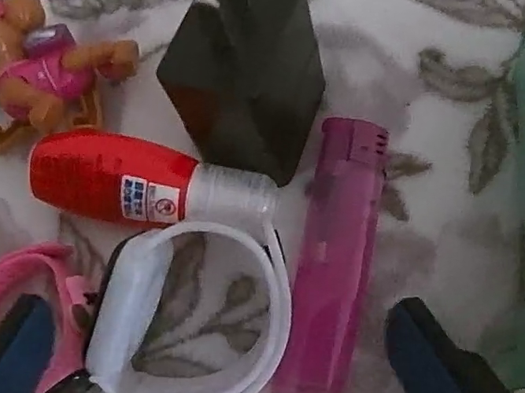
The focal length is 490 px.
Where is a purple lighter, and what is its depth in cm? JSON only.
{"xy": [334, 258], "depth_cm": 12.5}
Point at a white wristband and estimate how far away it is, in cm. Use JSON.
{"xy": [208, 321], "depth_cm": 13.4}
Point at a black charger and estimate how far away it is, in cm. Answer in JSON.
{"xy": [247, 78], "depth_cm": 10.5}
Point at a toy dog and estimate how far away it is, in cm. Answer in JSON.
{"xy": [35, 78], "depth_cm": 15.6}
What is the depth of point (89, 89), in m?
0.167
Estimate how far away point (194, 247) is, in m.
0.143
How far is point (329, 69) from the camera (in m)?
0.154
